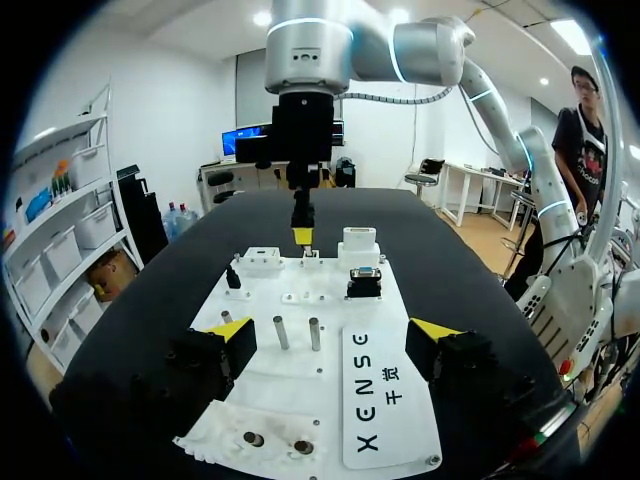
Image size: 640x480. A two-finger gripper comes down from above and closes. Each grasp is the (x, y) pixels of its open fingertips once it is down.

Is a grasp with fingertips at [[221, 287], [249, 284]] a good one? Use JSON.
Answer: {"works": true}

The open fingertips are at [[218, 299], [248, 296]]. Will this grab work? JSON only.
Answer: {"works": false, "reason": "misses"}

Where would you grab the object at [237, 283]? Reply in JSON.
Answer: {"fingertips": [[224, 285], [247, 287]]}

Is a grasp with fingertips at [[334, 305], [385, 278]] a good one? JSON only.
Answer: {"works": true}

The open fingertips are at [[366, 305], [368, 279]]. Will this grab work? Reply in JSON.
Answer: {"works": true}

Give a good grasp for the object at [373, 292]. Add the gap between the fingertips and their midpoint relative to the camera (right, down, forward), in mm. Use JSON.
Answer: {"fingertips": [[335, 281], [395, 301]], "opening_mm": 77, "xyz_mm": [41, 55, 241]}

